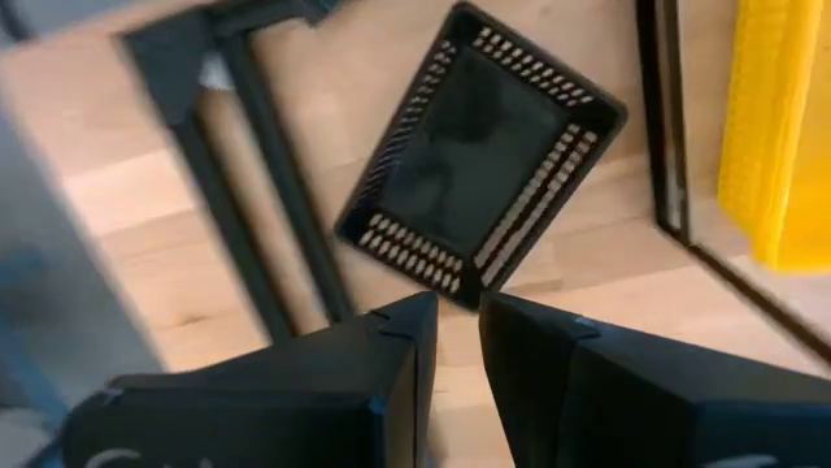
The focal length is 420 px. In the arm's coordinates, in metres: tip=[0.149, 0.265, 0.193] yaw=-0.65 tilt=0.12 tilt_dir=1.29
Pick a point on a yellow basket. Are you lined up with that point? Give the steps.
Yellow basket: at (774, 176)
Spot straight below the gripper: (446, 199)
Offset right in the picture ≈ 0.151 m
Offset up in the picture ≈ 0.028 m
Picture right, in the arm's axes = (cos(yaw), sin(yaw)) = (cos(-0.65), sin(-0.65)) = (0.796, -0.605)
Picture up, in the arm's axes = (-sin(yaw), cos(yaw)) = (0.605, 0.796)
Move = offset right × picture right + offset up × picture up = 0.151 × (0.796, -0.605) + 0.028 × (0.605, 0.796) = (0.137, -0.069) m
New position = tip + move = (0.149, 0.265) + (0.137, -0.069) = (0.286, 0.196) m
Distance to move = √(0.137² + (-0.069)²) = 0.153 m
Lined up (within 0.02 m)? 0.153 ≥ 0.02, so no
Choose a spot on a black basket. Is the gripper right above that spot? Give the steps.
Black basket: at (507, 125)
Spot straight below the gripper: (446, 199)
Offset right in the picture ≈ 0.041 m
Offset up in the picture ≈ 0.053 m
Picture right, in the arm's axes = (cos(yaw), sin(yaw)) = (cos(-0.65), sin(-0.65)) = (0.796, -0.605)
Picture up, in the arm's axes = (-sin(yaw), cos(yaw)) = (0.605, 0.796)
Move = offset right × picture right + offset up × picture up = 0.041 × (0.796, -0.605) + 0.053 × (0.605, 0.796) = (0.065, 0.017) m
New position = tip + move = (0.149, 0.265) + (0.065, 0.017) = (0.214, 0.282) m
Distance to move = √(0.065² + 0.017²) = 0.067 m
Lined up (within 0.02 m)? 0.067 ≥ 0.02, so no
